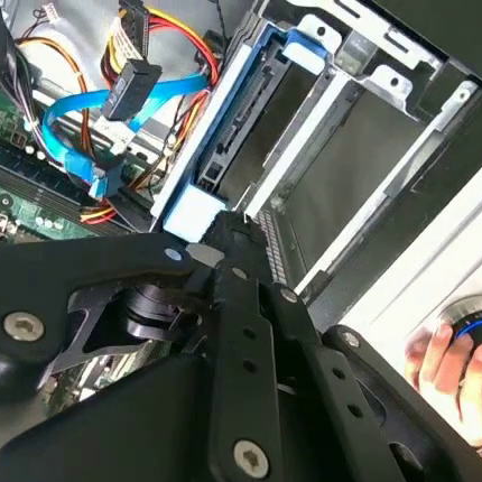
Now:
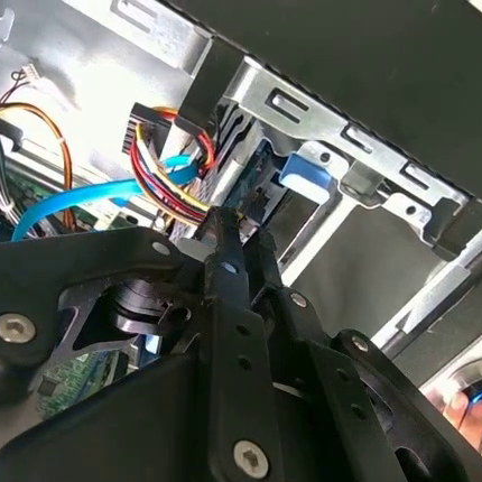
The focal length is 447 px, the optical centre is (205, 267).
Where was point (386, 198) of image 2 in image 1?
[373, 71]
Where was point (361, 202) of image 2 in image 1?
[353, 76]
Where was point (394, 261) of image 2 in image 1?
[382, 161]
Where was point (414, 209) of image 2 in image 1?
[397, 80]
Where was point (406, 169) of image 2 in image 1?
[389, 34]
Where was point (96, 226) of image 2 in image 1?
[112, 151]
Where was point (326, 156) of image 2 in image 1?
[322, 30]
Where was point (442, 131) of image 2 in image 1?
out of view
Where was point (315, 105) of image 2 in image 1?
out of view
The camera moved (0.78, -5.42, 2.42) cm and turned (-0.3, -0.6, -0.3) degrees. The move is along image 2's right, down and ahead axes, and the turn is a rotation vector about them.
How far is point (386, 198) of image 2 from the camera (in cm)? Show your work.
Match in image 1: (373, 71)
Lens distortion: small
Corrected for the turn = (373, 71) rotated by (0.3, 0.6, 0.3) degrees = (380, 68)
Shift in y = 68 - 198 = -130 px
Pixels from centre = 68 - 267 = -199 px
Depth = (focal length × move down - pixels from centre × move ahead) / shift = (447 × (-5.42) - (-199) × 2.42) / (-130) = (-2422.74 - (-481.58)) / (-130) = -1941.16 / (-130) = 14.9 cm
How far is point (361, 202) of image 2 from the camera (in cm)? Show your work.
Match in image 1: (353, 76)
Lens distortion: small
Corrected for the turn = (353, 76) rotated by (0.3, 0.6, 0.3) degrees = (360, 73)
Shift in y = 73 - 202 = -129 px
Pixels from centre = 73 - 267 = -194 px
Depth = (focal length × move down - pixels from centre × move ahead) / shift = (447 × (-5.42) - (-194) × 2.42) / (-129) = (-2422.74 - (-469.48)) / (-129) = -1953.26 / (-129) = 15.1 cm
